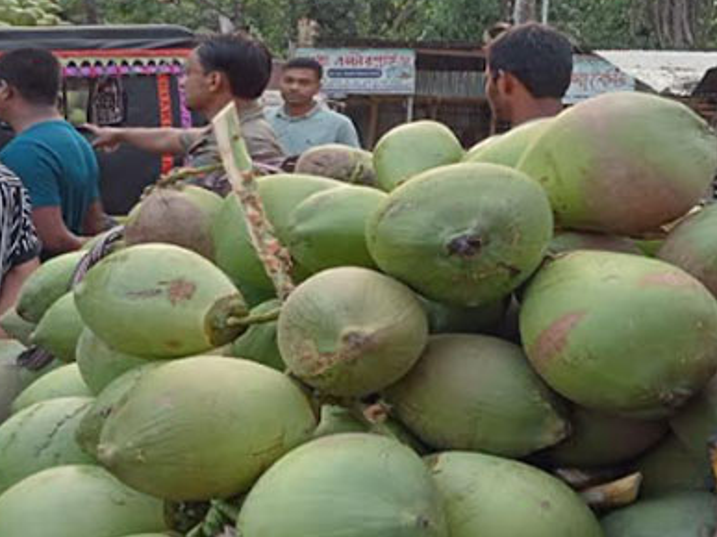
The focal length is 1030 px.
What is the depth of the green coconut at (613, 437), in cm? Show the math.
Edge pixels: (545, 455), (667, 426)
Actual size ≈ 14.0 cm
Apparent size = sqrt((667 - 545)^2 + (455 - 426)^2) = 125 px
Depth = focal length * actual size / apparent size = 1030 * 14.0 / 125 = 115.4 cm
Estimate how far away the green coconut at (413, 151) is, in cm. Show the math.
Edge pixels: (373, 167), (454, 133)
Actual size ≈ 13.3 cm
Apparent size = sqrt((454 - 373)^2 + (167 - 133)^2) = 88 px
Depth = focal length * actual size / apparent size = 1030 * 13.3 / 88 = 155.7 cm
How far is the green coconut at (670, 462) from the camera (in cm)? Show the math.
Edge pixels: (635, 467), (711, 467)
Actual size ≈ 8.3 cm
Apparent size = 711 - 635 = 76 px
Depth = focal length * actual size / apparent size = 1030 * 8.3 / 76 = 112.5 cm
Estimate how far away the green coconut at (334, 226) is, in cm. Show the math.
Edge pixels: (296, 274), (386, 194)
Actual size ≈ 15.5 cm
Apparent size = sqrt((386 - 296)^2 + (274 - 194)^2) = 120 px
Depth = focal length * actual size / apparent size = 1030 * 15.5 / 120 = 133.0 cm
